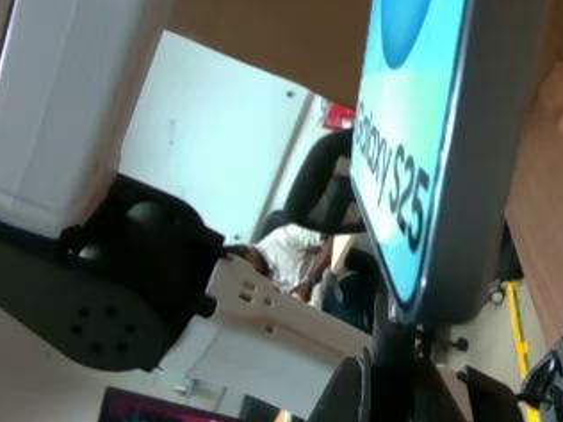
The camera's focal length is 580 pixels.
What is the depth value of pixel [34, 56]? Reply in plain English. About 0.26 meters.
How far apart, point to point, are pixel [241, 205] and pixel [150, 421]? Reply in plain English. I'd say 1.39 meters.
Which lies at a shorter distance from the camera: pixel [150, 421] or pixel [301, 113]? Reply in plain English. Closer: pixel [150, 421]
What is the direct line distance between pixel [225, 121] and pixel [294, 310]? Reply in plain English. They're about 2.41 meters apart.
